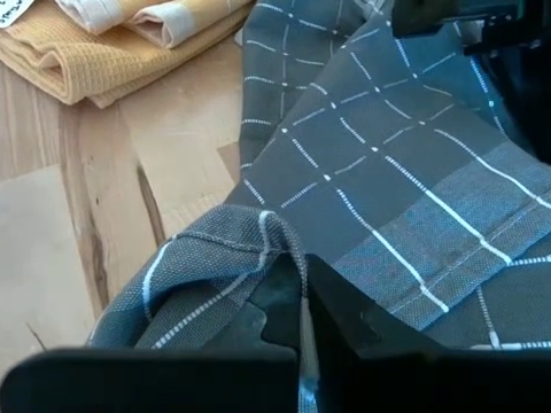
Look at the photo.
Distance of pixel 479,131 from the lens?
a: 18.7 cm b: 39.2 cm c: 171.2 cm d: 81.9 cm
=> a
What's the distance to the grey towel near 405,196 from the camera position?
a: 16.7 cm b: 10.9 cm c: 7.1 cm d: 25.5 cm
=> a
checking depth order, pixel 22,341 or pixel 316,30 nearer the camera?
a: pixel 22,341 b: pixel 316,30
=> a
